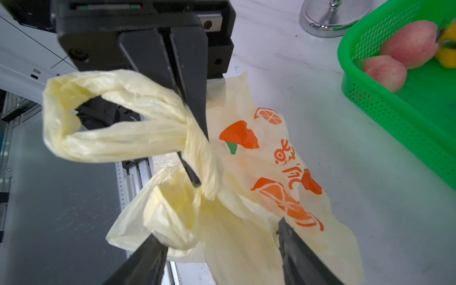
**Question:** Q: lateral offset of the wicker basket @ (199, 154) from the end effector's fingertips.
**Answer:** No wicker basket in view, so I can't say.

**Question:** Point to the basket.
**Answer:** (406, 118)

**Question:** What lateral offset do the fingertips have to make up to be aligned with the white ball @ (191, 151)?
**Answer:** There isn't a white ball in this view.

